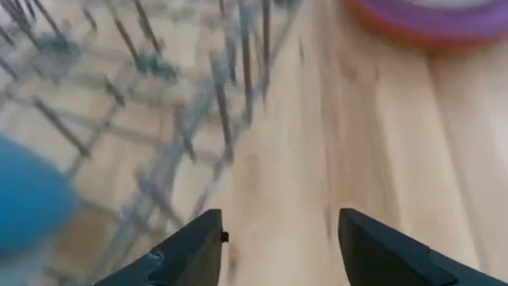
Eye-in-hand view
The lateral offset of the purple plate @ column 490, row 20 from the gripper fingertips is 20.4cm to the right.
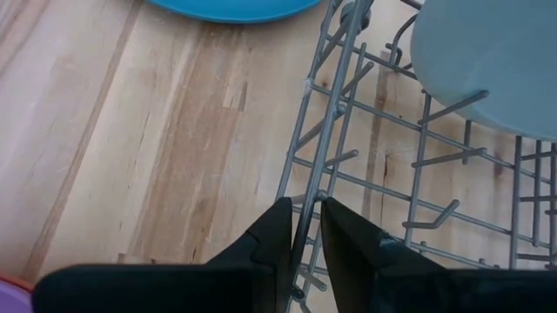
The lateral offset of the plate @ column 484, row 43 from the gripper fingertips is 9.3cm to the right.
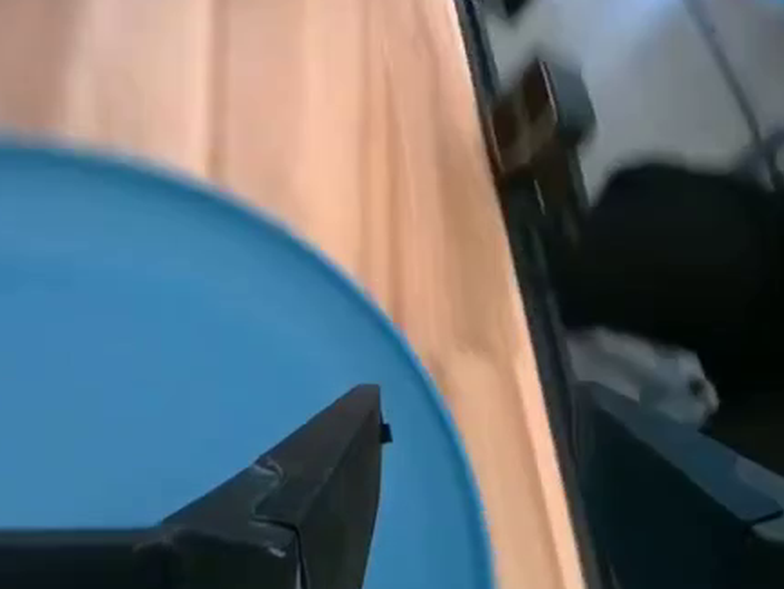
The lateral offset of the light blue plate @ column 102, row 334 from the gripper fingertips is 11.2cm to the left.
